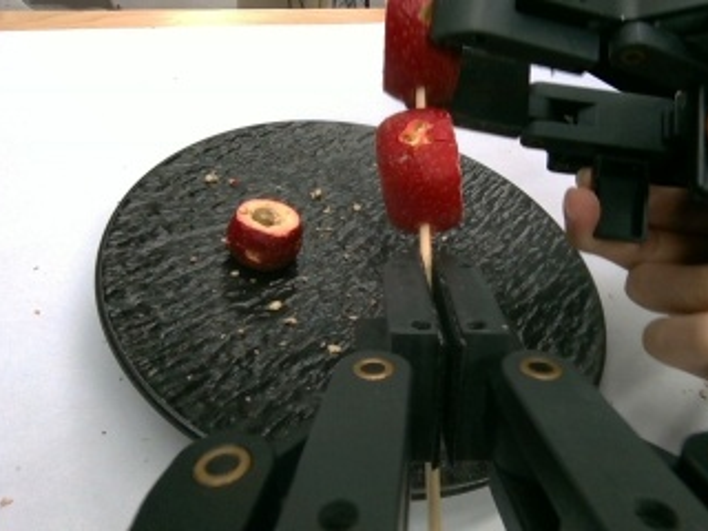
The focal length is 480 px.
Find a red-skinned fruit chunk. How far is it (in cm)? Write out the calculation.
Position in the image: (417, 142)
Endpoints: (413, 111), (424, 221)
Size in the image = √((424 − 413)² + (221 − 111)²) = 111 px
Physical size ≈ 2.4 cm
Distance from the camera = focal length × physical size ÷ size in the image = 480 × 2.4 ÷ 111 = 10.4 cm
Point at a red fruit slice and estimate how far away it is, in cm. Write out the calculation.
Position in the image: (419, 63)
Endpoints: (386, 54), (459, 54)
Size in the image = 459 − 386 = 73 px
Physical size ≈ 1.9 cm
Distance from the camera = focal length × physical size ÷ size in the image = 480 × 1.9 ÷ 73 = 12.5 cm
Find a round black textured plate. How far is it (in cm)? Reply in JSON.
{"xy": [228, 359], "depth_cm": 16.3}
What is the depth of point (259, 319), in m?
0.18
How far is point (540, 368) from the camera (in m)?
0.07
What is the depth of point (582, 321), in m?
0.20
